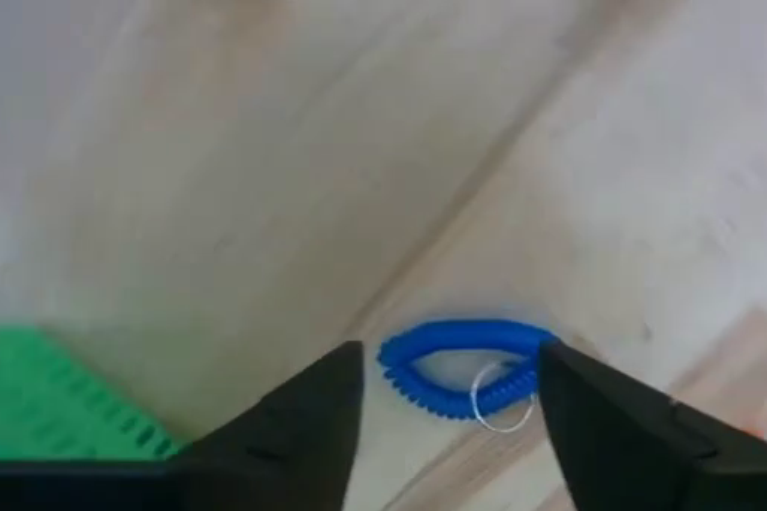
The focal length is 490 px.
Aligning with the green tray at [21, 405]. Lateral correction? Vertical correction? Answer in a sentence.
Depth aside, aligning with the green tray needs a move of 121 millimetres left and 27 millimetres down.

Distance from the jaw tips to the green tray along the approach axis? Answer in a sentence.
In the gripper's forward direction, the gap from the tips to the green tray measures 18 millimetres.

